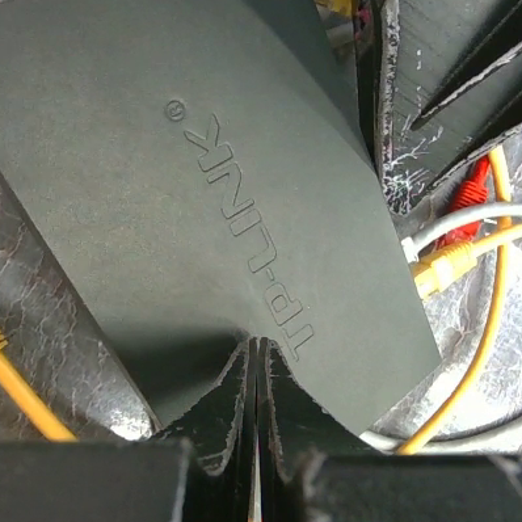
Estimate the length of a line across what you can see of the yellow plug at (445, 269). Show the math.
Actual span ≈ 1.4 cm
Edge pixels: (436, 250), (452, 282)
Span in the image = sqrt((452 - 436)^2 + (282 - 250)^2) = 36 px
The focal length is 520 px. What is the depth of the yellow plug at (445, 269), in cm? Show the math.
Distance from the camera = focal length * actual span / span in the image = 520 * 1.4 / 36 = 20.2 cm
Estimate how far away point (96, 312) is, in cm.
13.4
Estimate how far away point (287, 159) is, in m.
0.15
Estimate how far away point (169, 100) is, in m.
0.13
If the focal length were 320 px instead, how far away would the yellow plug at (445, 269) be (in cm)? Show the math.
Distance from the camera = focal length * actual span / span in the image = 320 * 1.4 / 36 = 12.4 cm
